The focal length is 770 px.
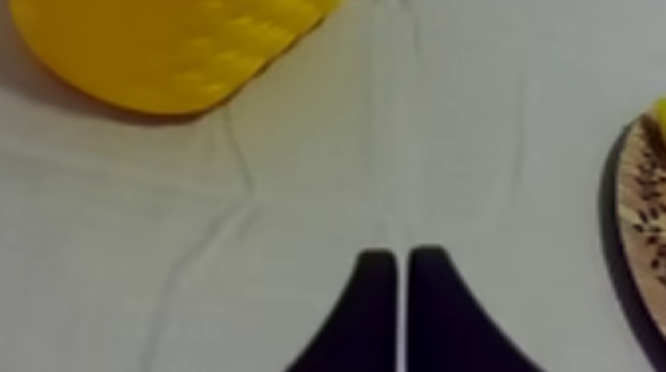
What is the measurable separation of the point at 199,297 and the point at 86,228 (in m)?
0.062

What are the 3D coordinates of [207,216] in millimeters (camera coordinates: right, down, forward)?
(-58, 14, 353)

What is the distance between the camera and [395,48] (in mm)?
474

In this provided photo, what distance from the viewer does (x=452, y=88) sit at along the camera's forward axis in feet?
1.500

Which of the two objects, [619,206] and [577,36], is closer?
[619,206]

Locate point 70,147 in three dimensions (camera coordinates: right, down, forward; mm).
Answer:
(-129, -18, 362)

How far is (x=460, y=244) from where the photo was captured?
1.224ft

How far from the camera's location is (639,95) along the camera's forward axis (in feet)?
1.615

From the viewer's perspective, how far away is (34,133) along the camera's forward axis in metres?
0.361

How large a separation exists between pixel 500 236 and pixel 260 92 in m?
0.152

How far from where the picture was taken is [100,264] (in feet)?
1.058

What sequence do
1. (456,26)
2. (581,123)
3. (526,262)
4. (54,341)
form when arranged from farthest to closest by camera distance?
(456,26) > (581,123) > (526,262) > (54,341)

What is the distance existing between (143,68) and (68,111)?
2.36 inches

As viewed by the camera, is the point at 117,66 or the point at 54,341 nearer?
the point at 54,341

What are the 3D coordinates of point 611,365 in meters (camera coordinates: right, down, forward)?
(0.129, 0.086, 0.336)

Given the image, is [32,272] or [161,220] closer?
[32,272]

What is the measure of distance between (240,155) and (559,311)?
6.90 inches

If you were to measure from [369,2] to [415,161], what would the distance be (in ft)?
0.489

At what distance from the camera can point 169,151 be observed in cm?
37.6

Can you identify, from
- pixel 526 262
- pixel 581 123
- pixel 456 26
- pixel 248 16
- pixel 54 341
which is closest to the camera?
pixel 54 341

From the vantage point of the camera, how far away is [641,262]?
0.370 meters

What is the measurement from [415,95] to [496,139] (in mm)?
54

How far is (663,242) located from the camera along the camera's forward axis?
0.385m
